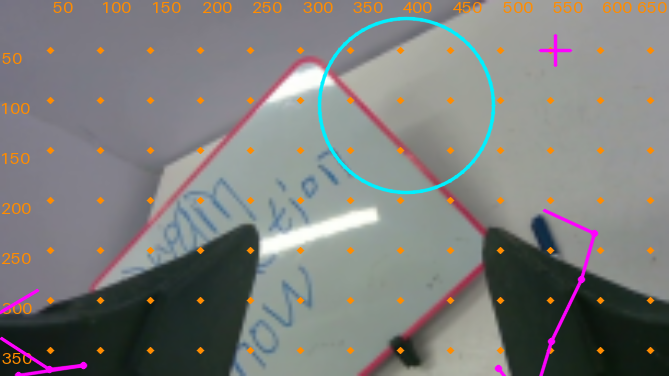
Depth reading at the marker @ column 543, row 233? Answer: around 0.385 metres
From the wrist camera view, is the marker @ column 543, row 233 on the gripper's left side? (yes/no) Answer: no
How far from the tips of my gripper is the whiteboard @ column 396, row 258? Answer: around 0.260 metres
